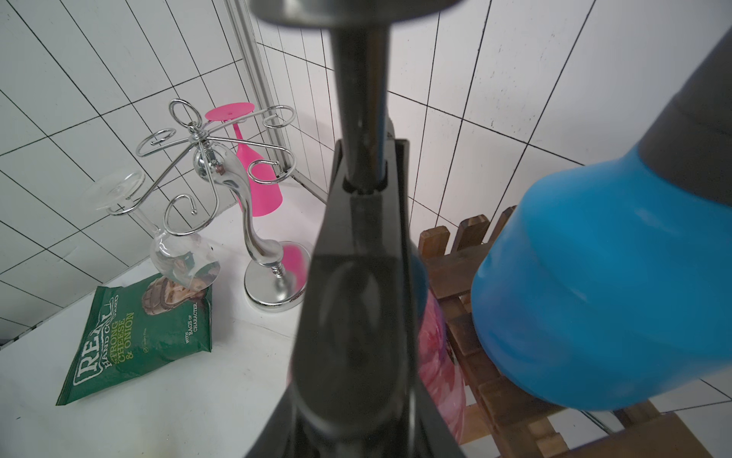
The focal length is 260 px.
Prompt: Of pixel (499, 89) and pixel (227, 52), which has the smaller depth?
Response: Pixel (499, 89)

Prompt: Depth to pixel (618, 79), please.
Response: Around 20.7 cm

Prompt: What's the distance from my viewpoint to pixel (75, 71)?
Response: Around 43.3 cm

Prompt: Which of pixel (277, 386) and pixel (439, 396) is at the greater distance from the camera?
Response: Pixel (277, 386)

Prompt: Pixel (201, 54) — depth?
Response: Around 54.2 cm

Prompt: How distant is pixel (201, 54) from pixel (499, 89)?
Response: Around 58.9 cm

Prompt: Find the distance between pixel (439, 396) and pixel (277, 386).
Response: Around 38.3 cm

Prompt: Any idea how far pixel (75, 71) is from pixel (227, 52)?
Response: Around 26.2 cm

